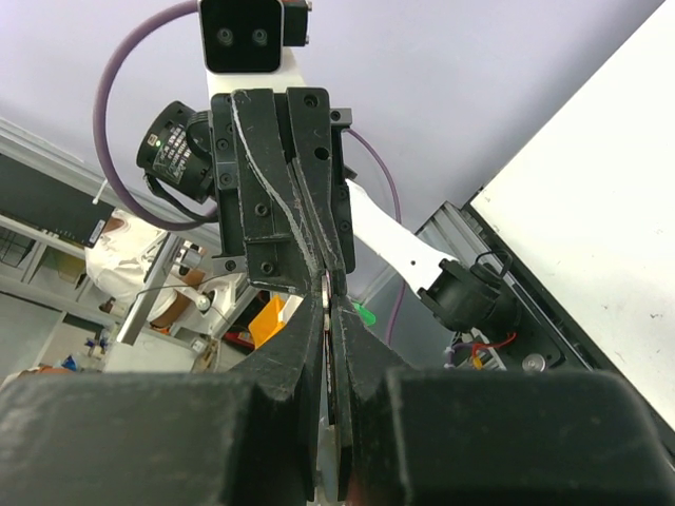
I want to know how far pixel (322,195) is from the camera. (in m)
That's 0.181 metres.
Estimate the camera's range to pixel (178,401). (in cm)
The depth is 3.2 centimetres.
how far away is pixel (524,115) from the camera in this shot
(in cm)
Pixel (524,115) sits about 71.9 centimetres away.
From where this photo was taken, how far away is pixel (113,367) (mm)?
It's 2458 millimetres away.
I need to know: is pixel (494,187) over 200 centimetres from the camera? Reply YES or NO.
NO
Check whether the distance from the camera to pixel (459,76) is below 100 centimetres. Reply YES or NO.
YES
